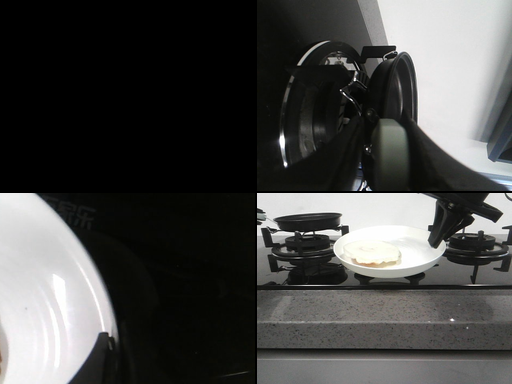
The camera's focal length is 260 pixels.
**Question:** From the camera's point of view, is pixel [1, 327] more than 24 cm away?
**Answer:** no

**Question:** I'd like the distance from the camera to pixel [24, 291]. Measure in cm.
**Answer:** It's roughly 13.7 cm from the lens.

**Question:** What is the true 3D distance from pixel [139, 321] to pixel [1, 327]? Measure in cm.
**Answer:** approx 7.8 cm

